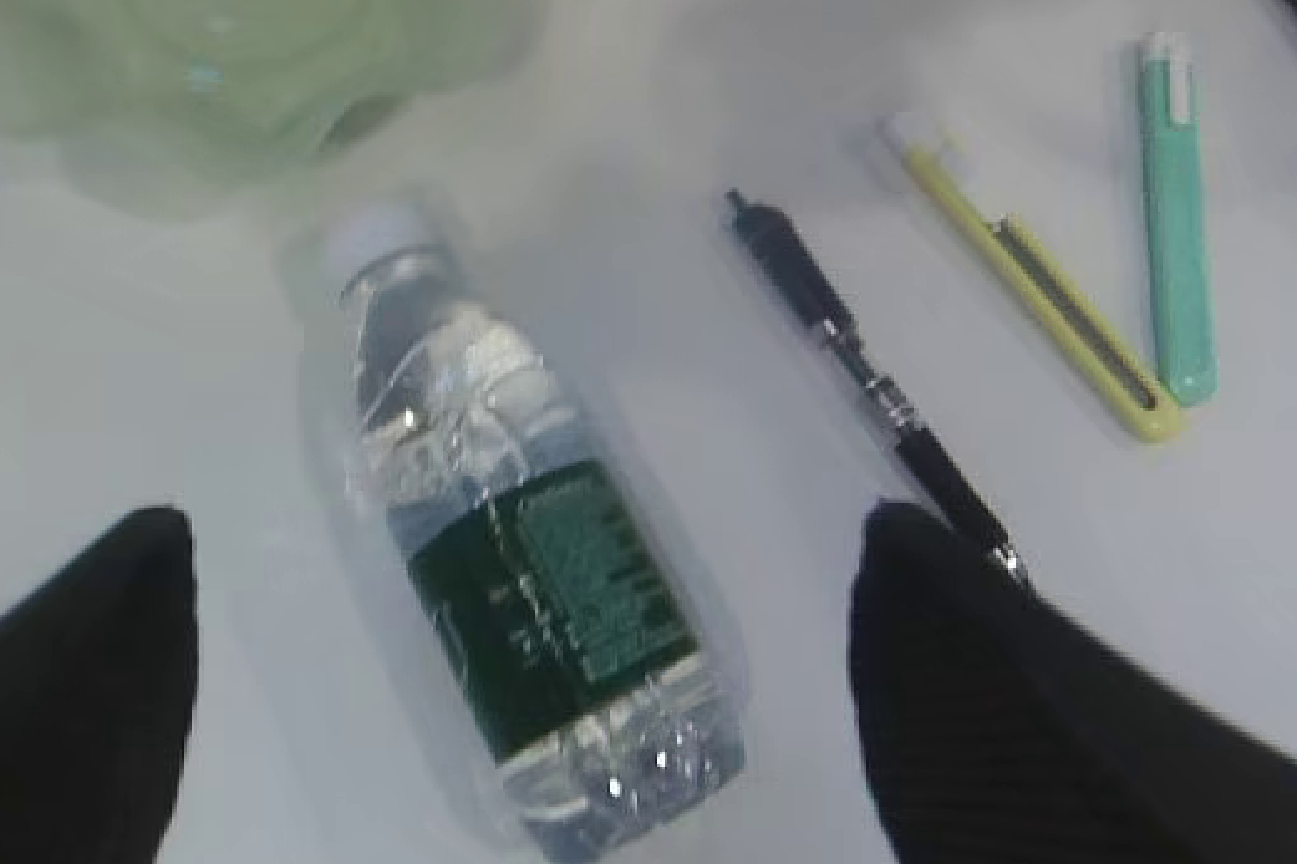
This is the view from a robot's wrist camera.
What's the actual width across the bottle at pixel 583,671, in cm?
Roughly 5.8 cm.
